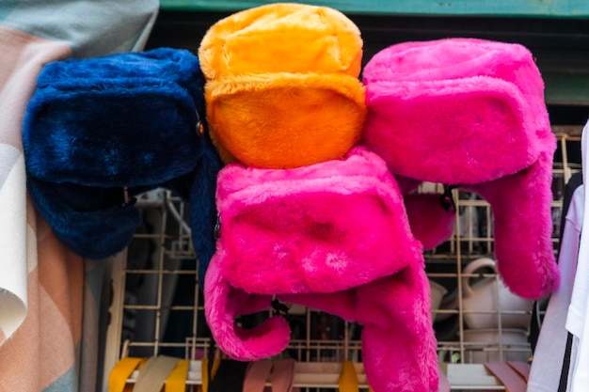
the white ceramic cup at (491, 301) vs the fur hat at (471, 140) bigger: the fur hat
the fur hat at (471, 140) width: 20 cm
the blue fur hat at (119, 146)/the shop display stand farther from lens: the shop display stand
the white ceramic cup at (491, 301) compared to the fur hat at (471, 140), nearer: the fur hat
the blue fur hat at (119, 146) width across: 25 cm
